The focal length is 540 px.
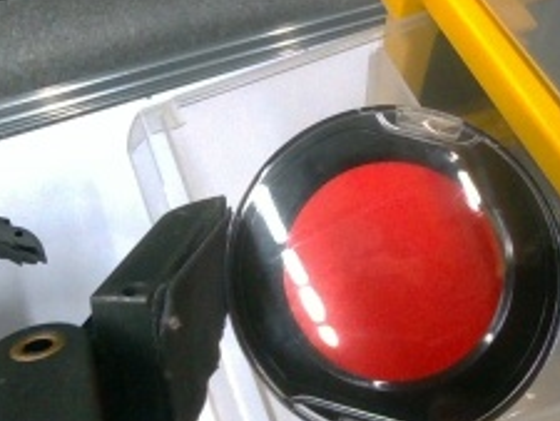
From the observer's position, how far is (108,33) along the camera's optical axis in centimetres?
133.5

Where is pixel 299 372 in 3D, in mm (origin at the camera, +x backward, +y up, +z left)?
(-79, -24, -3)

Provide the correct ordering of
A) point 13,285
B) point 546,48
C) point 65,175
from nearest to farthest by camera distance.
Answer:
point 546,48, point 13,285, point 65,175

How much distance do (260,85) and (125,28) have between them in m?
1.288

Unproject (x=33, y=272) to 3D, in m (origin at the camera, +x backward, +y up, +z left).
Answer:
(-0.350, -0.038, 0.150)

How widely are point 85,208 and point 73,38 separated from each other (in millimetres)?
1111

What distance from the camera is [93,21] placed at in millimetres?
1353

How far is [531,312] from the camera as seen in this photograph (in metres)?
0.077

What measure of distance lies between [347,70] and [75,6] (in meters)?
1.374

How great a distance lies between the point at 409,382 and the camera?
77 millimetres

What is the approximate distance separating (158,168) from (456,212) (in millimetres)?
94

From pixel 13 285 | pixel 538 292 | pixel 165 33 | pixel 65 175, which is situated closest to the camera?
pixel 538 292

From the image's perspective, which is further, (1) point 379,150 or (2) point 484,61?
(2) point 484,61

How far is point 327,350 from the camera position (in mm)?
79

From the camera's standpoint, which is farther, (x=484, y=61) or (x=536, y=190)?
(x=484, y=61)

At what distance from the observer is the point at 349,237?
0.082 meters

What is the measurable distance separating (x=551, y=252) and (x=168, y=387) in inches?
2.29

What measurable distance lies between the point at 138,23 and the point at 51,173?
1056mm

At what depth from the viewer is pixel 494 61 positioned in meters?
0.135

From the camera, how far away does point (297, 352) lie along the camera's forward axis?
8.0 centimetres

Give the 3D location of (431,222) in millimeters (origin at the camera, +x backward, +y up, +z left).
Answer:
(-80, -2, -23)

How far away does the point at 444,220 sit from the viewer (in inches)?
3.16

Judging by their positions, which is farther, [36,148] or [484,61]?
[36,148]
